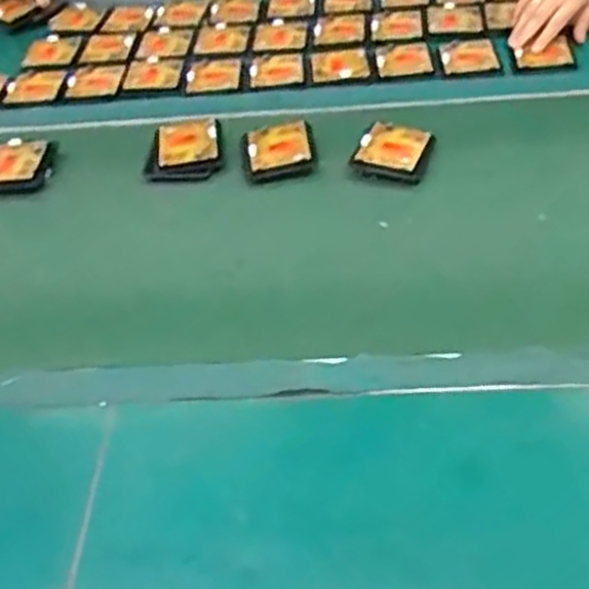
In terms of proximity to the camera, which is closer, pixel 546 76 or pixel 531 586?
pixel 531 586

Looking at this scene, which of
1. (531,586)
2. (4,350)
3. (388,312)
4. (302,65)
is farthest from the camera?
(302,65)

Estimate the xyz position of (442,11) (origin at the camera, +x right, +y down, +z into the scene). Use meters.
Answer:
(0.211, -0.398, 1.128)

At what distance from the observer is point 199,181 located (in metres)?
0.94

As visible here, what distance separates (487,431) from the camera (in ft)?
2.14

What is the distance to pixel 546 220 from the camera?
2.668 feet

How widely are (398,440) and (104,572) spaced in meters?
0.26

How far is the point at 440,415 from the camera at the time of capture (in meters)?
0.67

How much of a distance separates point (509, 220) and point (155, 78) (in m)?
0.54

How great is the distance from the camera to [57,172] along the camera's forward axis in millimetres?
994

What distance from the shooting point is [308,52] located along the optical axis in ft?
3.61

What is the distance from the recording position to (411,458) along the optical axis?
648mm

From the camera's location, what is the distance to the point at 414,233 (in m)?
0.83

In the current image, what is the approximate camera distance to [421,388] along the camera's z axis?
2.263ft

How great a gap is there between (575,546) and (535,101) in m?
0.54

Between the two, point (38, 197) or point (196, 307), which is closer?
point (196, 307)

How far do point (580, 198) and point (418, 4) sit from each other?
47.2 cm

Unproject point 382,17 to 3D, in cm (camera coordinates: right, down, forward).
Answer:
(12.7, -39.3, 114.5)

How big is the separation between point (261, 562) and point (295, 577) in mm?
29

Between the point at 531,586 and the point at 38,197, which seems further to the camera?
the point at 38,197

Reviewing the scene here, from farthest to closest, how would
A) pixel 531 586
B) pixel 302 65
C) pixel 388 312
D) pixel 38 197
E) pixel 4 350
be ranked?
1. pixel 302 65
2. pixel 38 197
3. pixel 4 350
4. pixel 388 312
5. pixel 531 586

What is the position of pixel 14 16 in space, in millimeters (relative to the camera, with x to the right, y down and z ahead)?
(-435, -433, 1287)

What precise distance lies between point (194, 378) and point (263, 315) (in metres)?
0.11
